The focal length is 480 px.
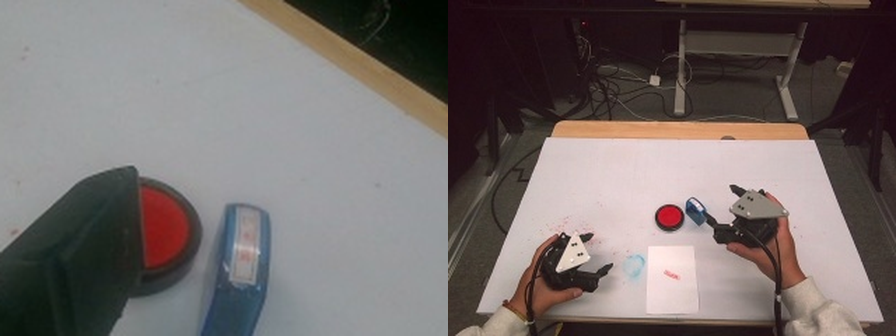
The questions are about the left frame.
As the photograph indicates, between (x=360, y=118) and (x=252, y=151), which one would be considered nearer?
(x=252, y=151)

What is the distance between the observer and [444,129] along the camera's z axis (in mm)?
432

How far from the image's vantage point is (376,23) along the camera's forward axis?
180.1 cm

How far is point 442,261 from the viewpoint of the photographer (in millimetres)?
280

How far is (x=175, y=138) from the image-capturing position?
318 millimetres

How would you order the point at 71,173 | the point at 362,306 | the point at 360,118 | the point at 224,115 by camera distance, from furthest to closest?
the point at 360,118 > the point at 224,115 > the point at 71,173 > the point at 362,306

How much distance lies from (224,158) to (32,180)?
11.2cm

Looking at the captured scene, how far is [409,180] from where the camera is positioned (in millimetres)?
334

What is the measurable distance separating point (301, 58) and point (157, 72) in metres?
0.139

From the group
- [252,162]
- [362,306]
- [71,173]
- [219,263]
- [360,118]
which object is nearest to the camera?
[219,263]

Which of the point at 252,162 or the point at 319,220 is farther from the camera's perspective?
the point at 252,162

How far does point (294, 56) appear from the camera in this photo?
43.8 cm

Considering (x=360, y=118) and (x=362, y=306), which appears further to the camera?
(x=360, y=118)

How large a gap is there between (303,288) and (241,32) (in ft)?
0.912

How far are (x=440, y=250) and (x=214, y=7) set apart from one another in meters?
0.317

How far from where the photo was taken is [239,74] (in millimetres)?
394

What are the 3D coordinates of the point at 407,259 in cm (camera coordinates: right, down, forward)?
(11.0, 5.5, 27.6)

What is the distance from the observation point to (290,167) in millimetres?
319

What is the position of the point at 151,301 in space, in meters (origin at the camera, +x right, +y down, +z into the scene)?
(-0.033, 0.062, 0.227)

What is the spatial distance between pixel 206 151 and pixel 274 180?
4.8cm

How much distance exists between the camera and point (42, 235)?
7.3cm

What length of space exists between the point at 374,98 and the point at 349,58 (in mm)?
102

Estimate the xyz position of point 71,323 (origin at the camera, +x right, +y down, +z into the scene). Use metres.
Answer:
(-0.022, 0.022, 0.071)
